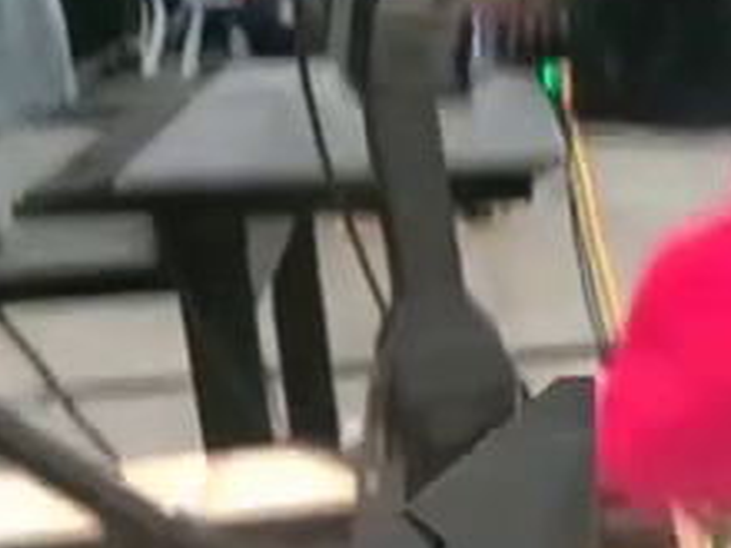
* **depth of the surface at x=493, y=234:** 3.90 m
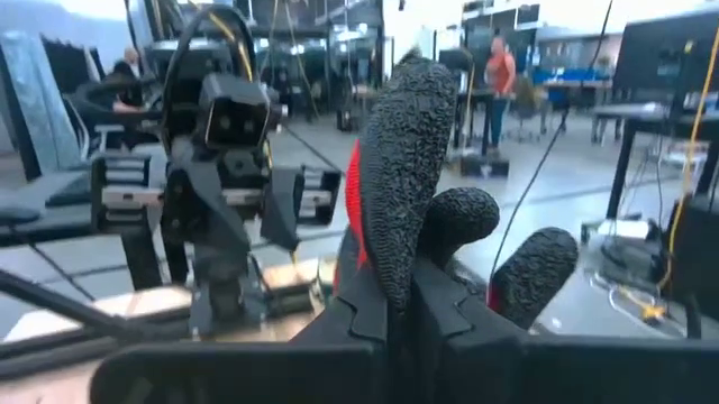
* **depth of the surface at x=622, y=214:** 2.98 m
